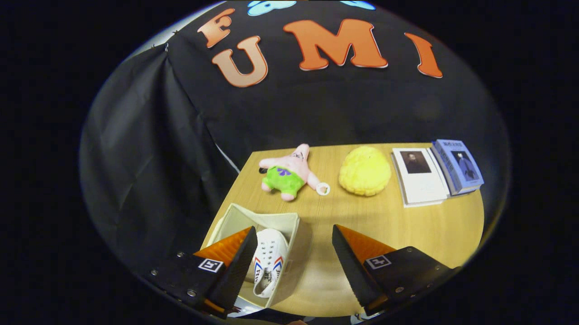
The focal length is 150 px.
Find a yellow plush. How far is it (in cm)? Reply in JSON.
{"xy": [364, 170], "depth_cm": 46.1}
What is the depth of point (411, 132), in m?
0.575
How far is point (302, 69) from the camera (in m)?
0.515
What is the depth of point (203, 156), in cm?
80.9
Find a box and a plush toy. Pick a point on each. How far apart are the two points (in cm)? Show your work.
Box: pixel (238, 219), depth ≈ 41.8 cm
Plush toy: pixel (288, 174), depth ≈ 55.2 cm
Offset in the image plane ≈ 22.1 cm
Depth offset = 55.2 - 41.8 = 13.4 cm
Straight-line distance = sqrt(offset in the image plane^2 + depth offset^2) = sqrt(22.1^2 + 13.4^2) = 25.8 cm
